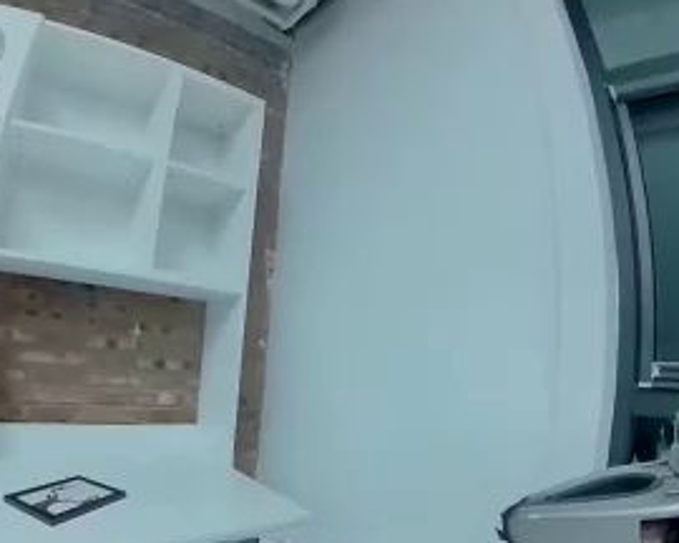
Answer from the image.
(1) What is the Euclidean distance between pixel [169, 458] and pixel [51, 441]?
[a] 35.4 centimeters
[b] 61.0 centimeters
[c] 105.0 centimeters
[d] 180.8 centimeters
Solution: [a] 35.4 centimeters
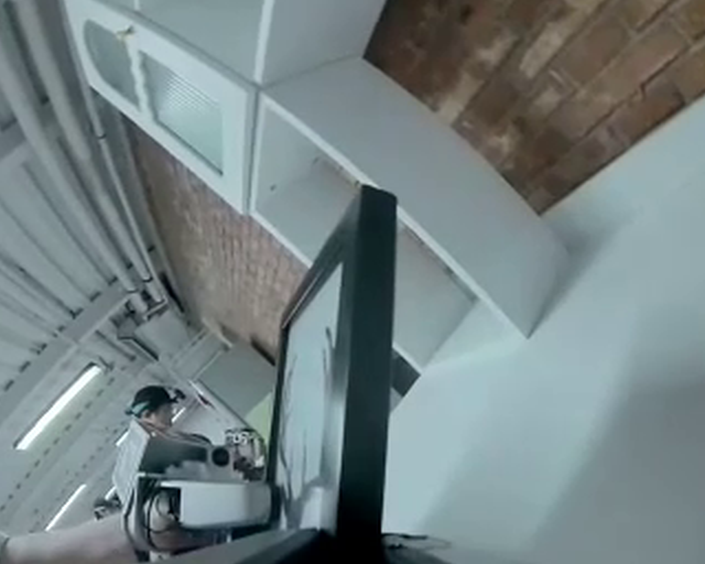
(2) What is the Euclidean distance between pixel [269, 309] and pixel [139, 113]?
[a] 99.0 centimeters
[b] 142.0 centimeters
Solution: [b] 142.0 centimeters
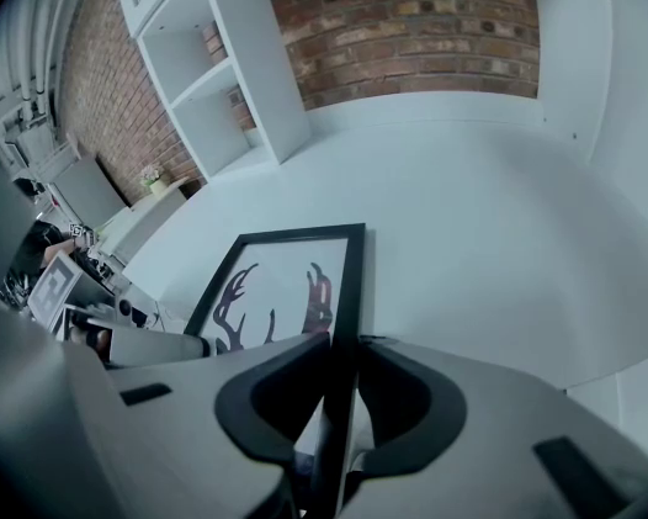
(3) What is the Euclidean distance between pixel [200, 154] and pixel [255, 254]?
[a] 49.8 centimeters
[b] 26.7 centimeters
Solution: [a] 49.8 centimeters
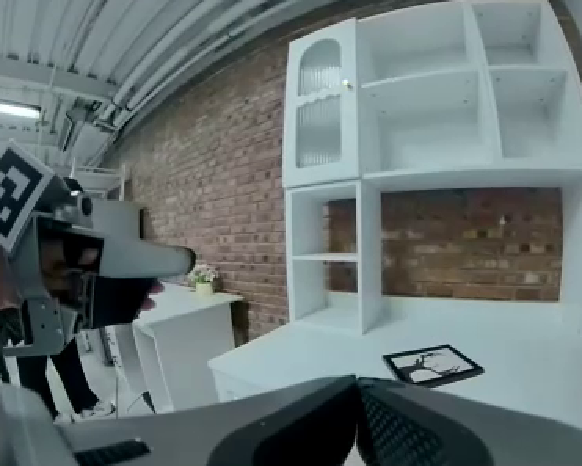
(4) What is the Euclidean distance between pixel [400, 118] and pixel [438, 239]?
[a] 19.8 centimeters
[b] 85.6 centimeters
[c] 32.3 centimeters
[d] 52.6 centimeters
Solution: [d] 52.6 centimeters
